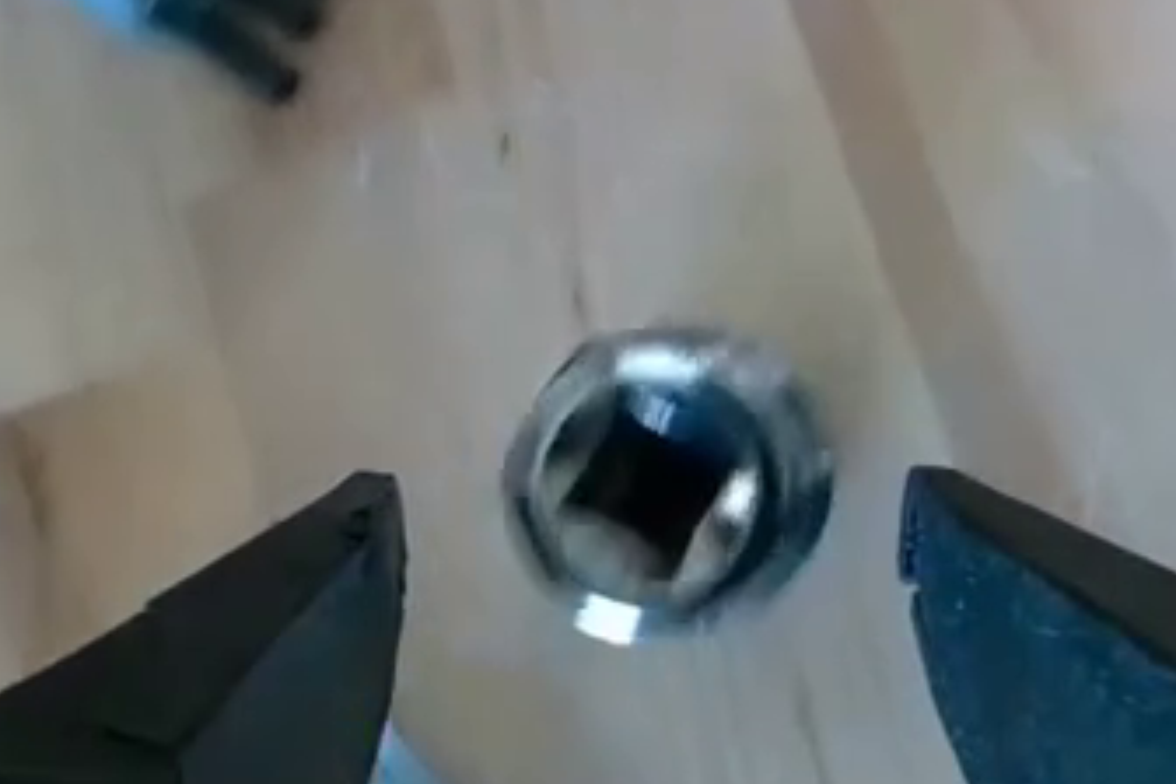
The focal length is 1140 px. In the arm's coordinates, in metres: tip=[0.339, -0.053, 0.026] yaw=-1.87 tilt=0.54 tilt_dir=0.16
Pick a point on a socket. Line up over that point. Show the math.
Socket: pixel (659, 477)
Where the gripper would land: (672, 523)
Gap right in the picture ≈ 0.003 m
Gap up in the picture ≈ 0.004 m
Picture right, in the arm's axes = (cos(yaw), sin(yaw)) = (cos(-1.87), sin(-1.87)) = (-0.295, -0.956)
Picture up, in the arm's axes = (-sin(yaw), cos(yaw)) = (0.956, -0.295)
Move = gap right × picture right + gap up × picture up = 0.003 × (-0.295, -0.956) + 0.004 × (0.956, -0.295) = (0.003, -0.004) m
Goal = tip + move = (0.339, -0.053) + (0.003, -0.004) = (0.342, -0.057) m
Distance to move = √(0.003² + (-0.004)²) = 0.005 m
Lined up already (within 0.02 m)? 0.005 < 0.02, so yes
